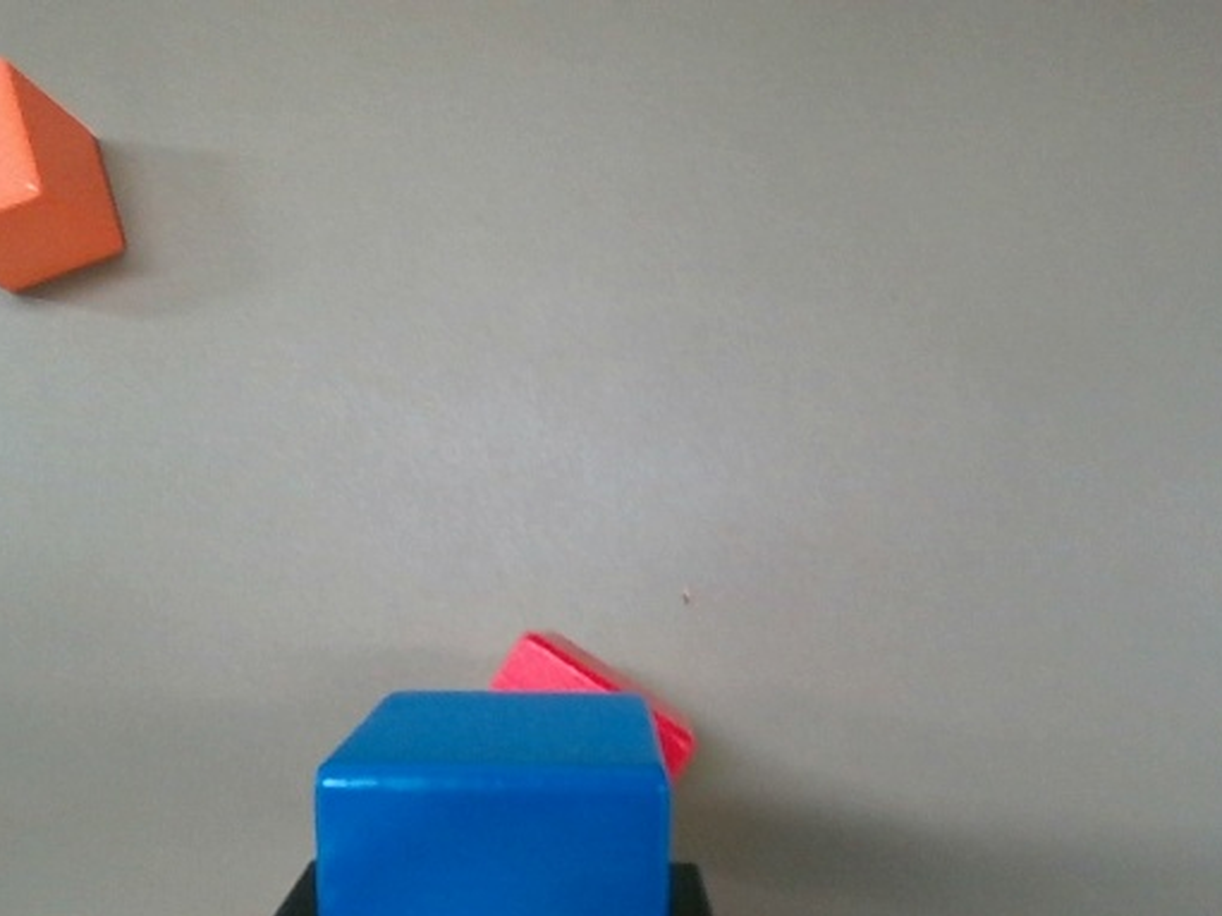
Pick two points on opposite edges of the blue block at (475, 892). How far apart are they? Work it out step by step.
Real size ≈ 4.9 cm
Opposite edges: (319, 892), (668, 892)
Size in the image = 668 − 319 = 349 px
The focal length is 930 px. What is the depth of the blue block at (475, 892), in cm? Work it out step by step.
Distance = focal length × real size ÷ size in the image = 930 × 4.9 ÷ 349 = 13.1 cm
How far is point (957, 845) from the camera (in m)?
0.305
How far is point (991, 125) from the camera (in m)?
0.316
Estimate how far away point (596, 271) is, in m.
0.328
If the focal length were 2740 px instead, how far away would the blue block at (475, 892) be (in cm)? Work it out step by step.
Distance = focal length × real size ÷ size in the image = 2740 × 4.9 ÷ 349 = 38.5 cm
